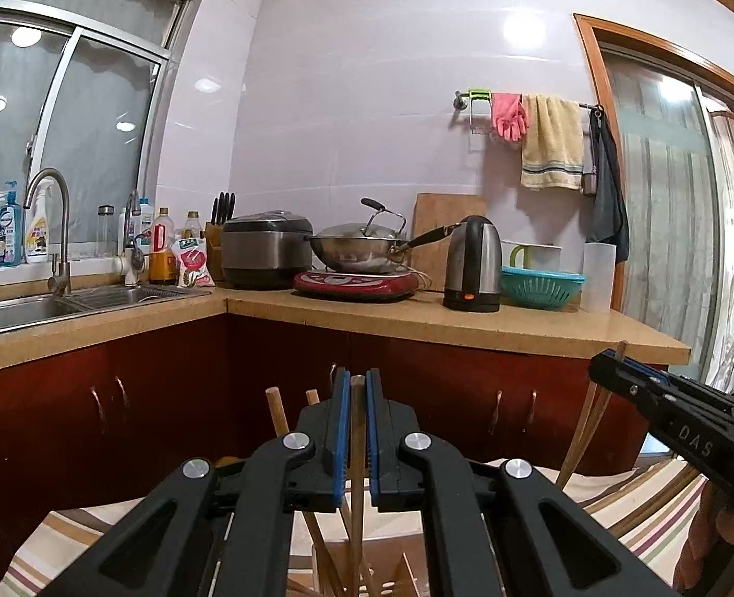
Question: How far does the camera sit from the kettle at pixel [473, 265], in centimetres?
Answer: 71.2 centimetres

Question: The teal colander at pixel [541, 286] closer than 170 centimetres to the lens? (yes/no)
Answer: yes

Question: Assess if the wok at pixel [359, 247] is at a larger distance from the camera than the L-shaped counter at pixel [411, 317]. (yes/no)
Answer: yes

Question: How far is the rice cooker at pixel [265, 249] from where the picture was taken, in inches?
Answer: 35.5 inches

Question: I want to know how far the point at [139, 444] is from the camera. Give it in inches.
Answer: 20.0 inches

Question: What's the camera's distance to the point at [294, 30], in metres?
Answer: 1.230 metres

